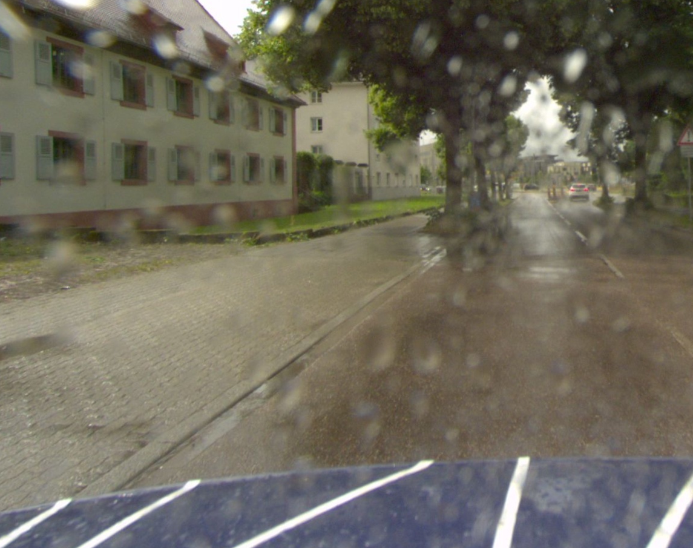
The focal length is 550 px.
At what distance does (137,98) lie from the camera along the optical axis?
2455 centimetres

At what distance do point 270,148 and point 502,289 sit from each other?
28.0 m

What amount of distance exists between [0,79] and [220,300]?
47.3 feet

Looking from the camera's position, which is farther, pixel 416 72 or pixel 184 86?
pixel 184 86

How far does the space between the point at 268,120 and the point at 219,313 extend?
91.6 feet

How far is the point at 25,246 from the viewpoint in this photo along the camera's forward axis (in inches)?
606

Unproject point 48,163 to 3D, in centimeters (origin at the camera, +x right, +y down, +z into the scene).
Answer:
(-877, -368, 2086)

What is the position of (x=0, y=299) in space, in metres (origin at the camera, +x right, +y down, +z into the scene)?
(-4.34, 0.21, 9.47)

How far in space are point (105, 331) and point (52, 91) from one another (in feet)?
52.8

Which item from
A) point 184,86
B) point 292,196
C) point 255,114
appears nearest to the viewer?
point 184,86

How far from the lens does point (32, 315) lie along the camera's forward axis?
8.29m

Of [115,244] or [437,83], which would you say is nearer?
[115,244]

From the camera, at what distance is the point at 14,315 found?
27.2ft

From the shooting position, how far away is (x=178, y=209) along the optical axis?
26974 millimetres

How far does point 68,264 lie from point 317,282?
5.17 metres

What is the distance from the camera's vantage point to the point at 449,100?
18441 mm

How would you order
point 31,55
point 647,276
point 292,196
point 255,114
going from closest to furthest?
point 647,276 → point 31,55 → point 255,114 → point 292,196

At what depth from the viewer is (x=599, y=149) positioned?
35.6 metres

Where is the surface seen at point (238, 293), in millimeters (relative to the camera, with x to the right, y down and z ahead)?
(-1422, 240, 9299)

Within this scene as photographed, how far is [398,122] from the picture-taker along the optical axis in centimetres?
2469

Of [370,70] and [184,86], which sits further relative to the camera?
[184,86]

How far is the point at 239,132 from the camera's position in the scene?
31.2 metres

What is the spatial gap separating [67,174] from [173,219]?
5125mm
